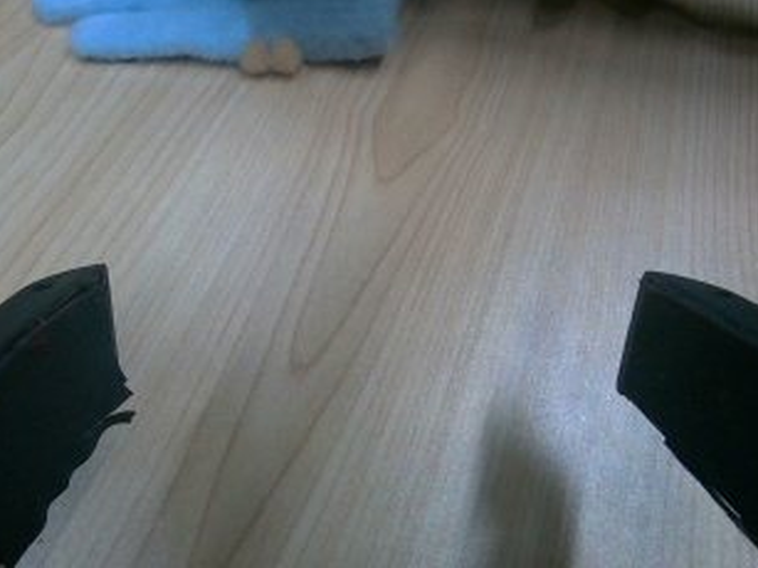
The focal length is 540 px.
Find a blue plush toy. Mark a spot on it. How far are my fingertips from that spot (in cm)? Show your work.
Where the fingertips would meet: at (364, 307), depth ≈ 11.4 cm
Blue plush toy: at (262, 20), depth ≈ 16.3 cm
Forward = object depth - fingertip depth = 16.3 - 11.4 = 4.9 cm
Right of the fingertips ≈ -2.7 cm
Down from the fingertips ≈ -8.4 cm
Total distance = sqrt(forward^2 + right^2 + down^2) = sqrt(4.9^2 + (-2.7)^2 + (-8.4)^2) = 10.1 cm
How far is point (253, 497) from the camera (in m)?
0.11
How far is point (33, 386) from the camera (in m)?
0.07
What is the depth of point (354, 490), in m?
0.11
